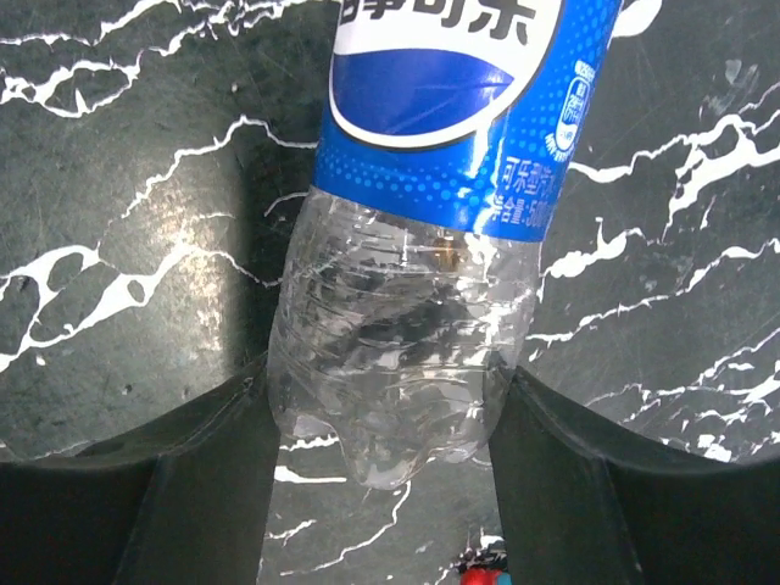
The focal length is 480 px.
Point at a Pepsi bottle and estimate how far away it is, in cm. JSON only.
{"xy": [458, 98], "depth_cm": 8.8}
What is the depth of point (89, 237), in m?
0.135
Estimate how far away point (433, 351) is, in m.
0.107
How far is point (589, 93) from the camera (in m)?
0.099
